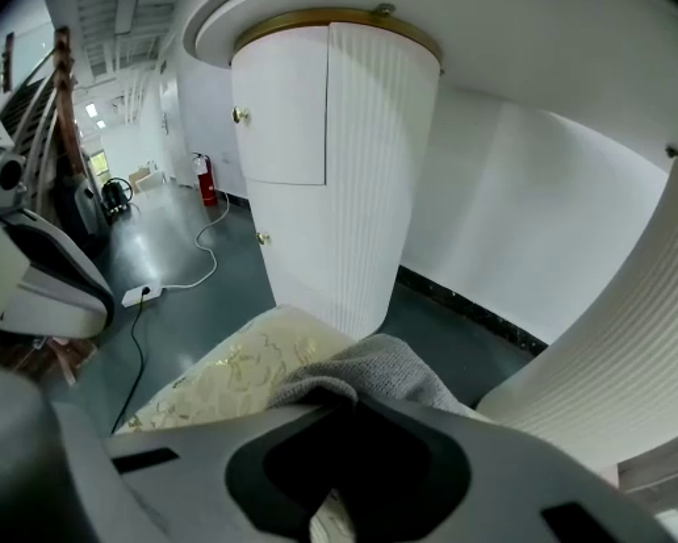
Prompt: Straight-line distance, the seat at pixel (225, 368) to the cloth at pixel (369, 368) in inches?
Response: 3.9 inches

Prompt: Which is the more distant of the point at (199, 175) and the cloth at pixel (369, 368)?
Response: The point at (199, 175)

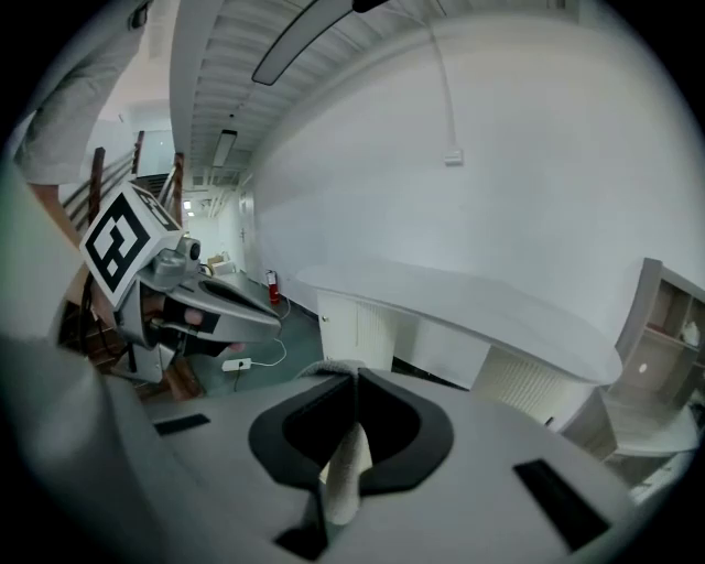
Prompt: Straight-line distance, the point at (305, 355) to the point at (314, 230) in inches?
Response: 43.1 inches

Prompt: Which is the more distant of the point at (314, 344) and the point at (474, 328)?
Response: The point at (314, 344)

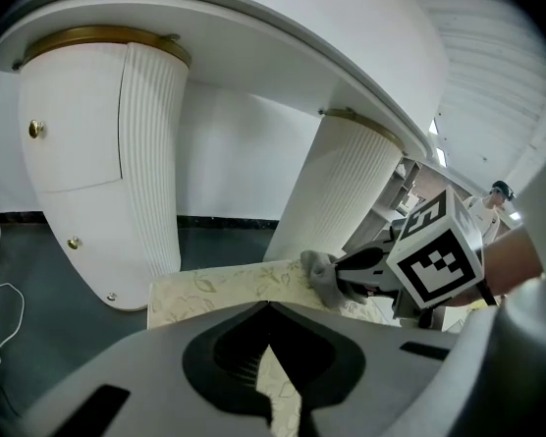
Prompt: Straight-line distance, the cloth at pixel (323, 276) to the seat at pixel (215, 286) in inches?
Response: 5.9 inches

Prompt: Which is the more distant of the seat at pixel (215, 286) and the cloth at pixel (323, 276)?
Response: The cloth

